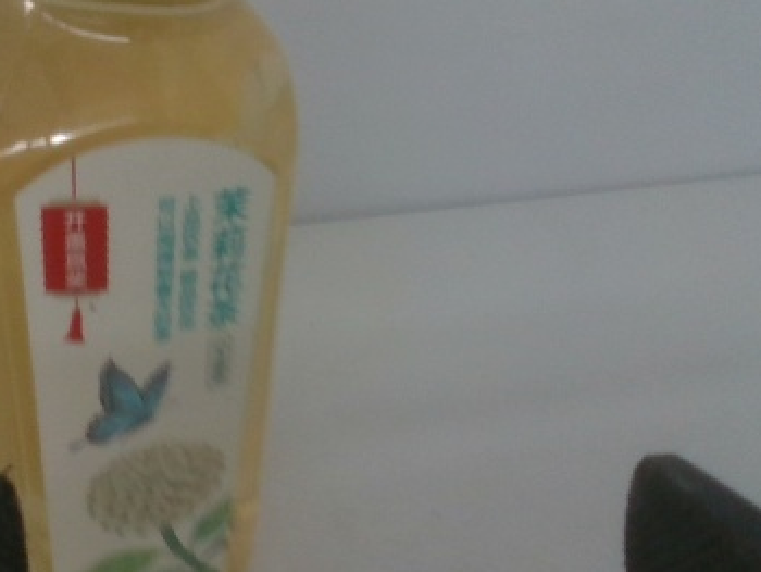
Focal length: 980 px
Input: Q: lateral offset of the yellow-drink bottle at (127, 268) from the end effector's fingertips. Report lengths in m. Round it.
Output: 0.03 meters to the left
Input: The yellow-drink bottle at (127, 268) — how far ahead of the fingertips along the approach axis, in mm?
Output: 70 millimeters
